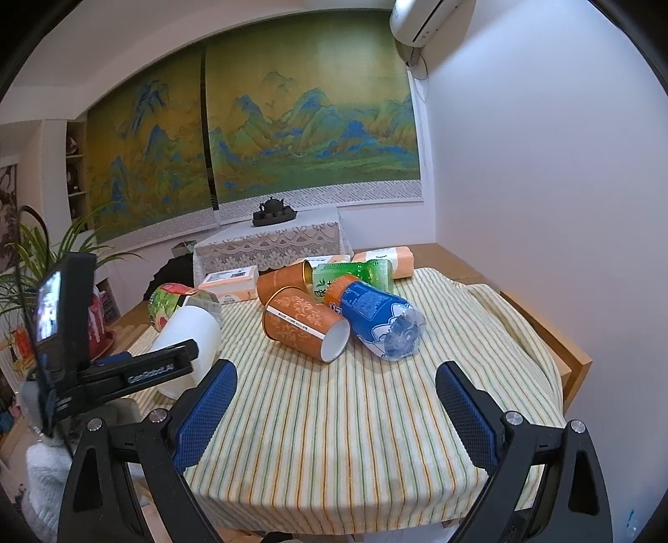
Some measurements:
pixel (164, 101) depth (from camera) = 1294 mm
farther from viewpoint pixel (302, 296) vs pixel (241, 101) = pixel (241, 101)
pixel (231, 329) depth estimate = 372 mm
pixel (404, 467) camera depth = 154 mm
